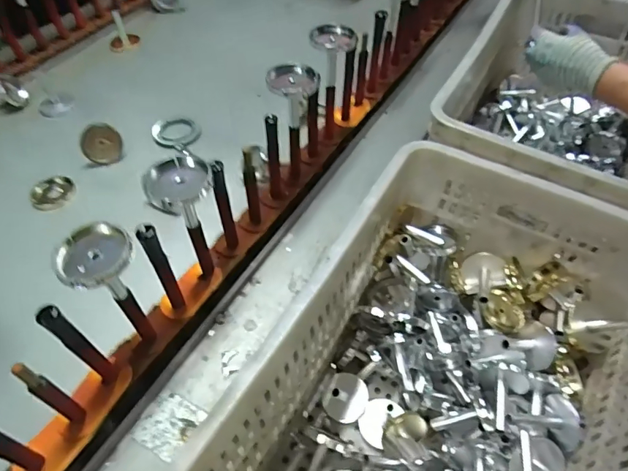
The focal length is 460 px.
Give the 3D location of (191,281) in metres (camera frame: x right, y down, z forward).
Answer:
(-0.151, 0.056, 0.566)

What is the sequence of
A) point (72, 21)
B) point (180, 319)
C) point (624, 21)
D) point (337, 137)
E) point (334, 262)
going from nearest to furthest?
1. point (334, 262)
2. point (180, 319)
3. point (337, 137)
4. point (624, 21)
5. point (72, 21)

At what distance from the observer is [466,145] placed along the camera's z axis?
640 mm

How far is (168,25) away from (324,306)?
0.853m

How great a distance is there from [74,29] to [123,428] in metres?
0.851

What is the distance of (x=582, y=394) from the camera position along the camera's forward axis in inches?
22.87

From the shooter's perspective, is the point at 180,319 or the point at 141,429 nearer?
the point at 141,429

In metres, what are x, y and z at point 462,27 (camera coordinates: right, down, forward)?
(0.321, -0.450, 0.993)

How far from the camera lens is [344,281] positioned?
1.736ft

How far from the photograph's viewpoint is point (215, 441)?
0.387 m

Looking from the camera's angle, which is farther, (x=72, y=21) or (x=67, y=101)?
(x=72, y=21)

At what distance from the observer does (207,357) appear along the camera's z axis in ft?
1.753

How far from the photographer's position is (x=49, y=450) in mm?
455

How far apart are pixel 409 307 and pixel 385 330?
4.7cm

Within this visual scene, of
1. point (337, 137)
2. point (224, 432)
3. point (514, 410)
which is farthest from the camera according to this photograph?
point (337, 137)

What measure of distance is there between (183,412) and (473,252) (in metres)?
0.427

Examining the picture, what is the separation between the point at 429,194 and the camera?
2.075 feet

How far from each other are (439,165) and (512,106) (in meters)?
0.494

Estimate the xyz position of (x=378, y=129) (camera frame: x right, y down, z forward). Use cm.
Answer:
(11.1, -18.3, 79.1)

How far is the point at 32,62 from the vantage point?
922 mm

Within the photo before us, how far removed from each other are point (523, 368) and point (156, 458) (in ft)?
1.479

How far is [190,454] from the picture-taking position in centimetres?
36.5

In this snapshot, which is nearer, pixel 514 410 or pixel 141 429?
pixel 141 429
